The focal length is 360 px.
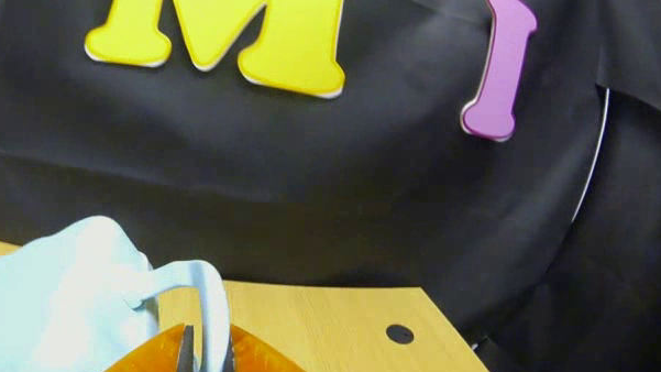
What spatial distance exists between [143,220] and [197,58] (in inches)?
10.20

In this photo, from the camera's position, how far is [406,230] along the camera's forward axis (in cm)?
58.9

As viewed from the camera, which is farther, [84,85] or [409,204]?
[409,204]

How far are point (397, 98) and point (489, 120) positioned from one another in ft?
0.628

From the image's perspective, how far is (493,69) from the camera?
516 mm

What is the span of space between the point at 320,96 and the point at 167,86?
0.197 meters

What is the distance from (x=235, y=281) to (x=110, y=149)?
303 millimetres

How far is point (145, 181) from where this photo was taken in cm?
40.3

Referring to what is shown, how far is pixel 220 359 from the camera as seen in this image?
0.104 meters

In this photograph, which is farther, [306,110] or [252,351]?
[306,110]

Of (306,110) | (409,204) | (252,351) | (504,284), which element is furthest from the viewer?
(504,284)

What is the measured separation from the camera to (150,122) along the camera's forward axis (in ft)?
1.246

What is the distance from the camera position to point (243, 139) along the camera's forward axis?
43.2cm

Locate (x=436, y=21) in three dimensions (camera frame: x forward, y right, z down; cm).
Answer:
(46.5, 18.2, -27.2)

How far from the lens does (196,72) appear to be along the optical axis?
0.380 meters

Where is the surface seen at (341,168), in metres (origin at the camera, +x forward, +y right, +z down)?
(0.497, 0.016, -0.027)

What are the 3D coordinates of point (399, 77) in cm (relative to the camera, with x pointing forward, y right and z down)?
(47.7, 10.8, -17.1)

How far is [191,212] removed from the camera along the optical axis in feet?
1.462

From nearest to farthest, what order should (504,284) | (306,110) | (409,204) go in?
(306,110) < (409,204) < (504,284)

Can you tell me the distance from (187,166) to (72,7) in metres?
0.288

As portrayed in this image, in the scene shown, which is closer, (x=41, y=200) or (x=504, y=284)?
(x=41, y=200)

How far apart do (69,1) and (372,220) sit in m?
0.561

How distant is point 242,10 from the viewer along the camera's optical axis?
36.9cm
